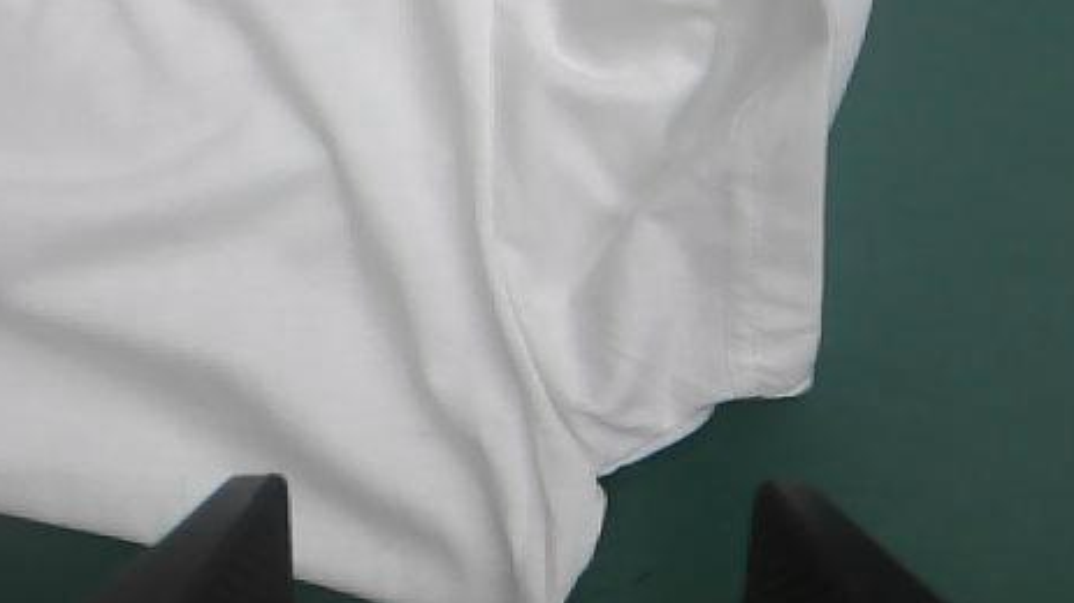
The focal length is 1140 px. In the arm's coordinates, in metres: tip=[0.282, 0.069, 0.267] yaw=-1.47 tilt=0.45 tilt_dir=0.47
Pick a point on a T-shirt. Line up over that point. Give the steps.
T-shirt: at (335, 121)
Where the gripper would land: (622, 420)
Offset right in the image ≈ -0.079 m
Offset up in the image ≈ 0.078 m
Image right, in the arm's axes = (cos(yaw), sin(yaw)) = (cos(-1.47), sin(-1.47)) = (0.101, -0.995)
Image up, in the arm's axes = (-sin(yaw), cos(yaw)) = (0.995, 0.101)
Move = offset right × image right + offset up × image up = -0.079 × (0.101, -0.995) + 0.078 × (0.995, 0.101) = (0.070, 0.086) m
Goal = tip + move = (0.282, 0.069) + (0.070, 0.086) = (0.352, 0.155) m
Length of the move = √(0.070² + 0.086²) = 0.111 m
Lined up before moving (within 0.02 m)? 0.111 ≥ 0.02, so no
